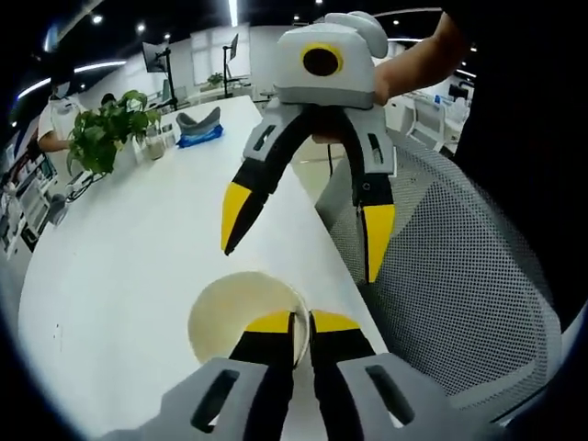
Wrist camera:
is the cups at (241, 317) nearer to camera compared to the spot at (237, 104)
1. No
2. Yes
2

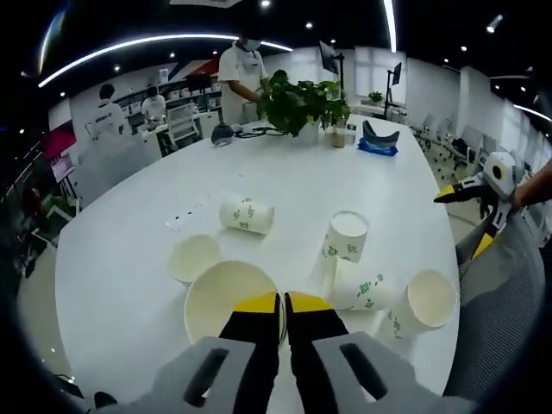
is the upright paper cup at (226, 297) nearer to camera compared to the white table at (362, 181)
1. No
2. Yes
2

